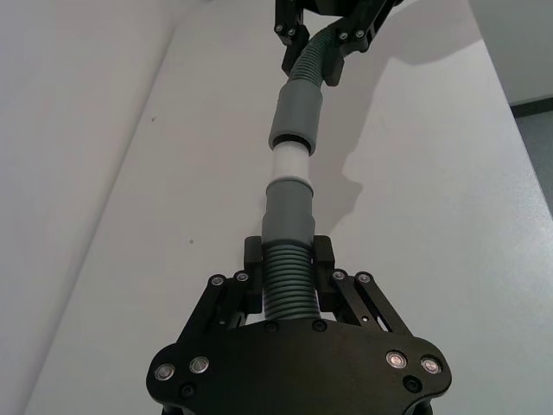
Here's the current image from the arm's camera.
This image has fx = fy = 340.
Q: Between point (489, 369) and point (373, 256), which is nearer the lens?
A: point (489, 369)
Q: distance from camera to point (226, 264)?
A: approx. 318 millimeters
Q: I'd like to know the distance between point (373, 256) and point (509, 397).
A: approx. 125 millimeters
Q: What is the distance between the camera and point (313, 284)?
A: approx. 152 millimeters
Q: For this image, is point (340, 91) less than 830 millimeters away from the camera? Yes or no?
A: yes
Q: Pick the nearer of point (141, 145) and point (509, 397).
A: point (509, 397)
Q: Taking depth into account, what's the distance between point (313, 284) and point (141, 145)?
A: approx. 403 millimeters
